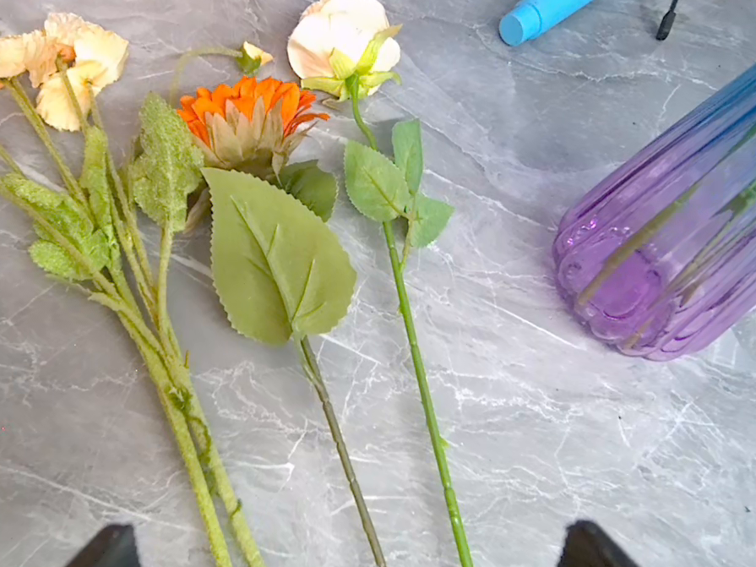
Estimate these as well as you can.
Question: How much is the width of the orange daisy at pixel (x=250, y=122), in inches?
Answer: 2.5

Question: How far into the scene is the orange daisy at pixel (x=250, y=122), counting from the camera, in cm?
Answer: 29.9

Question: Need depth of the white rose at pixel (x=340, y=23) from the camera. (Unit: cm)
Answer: 37.7

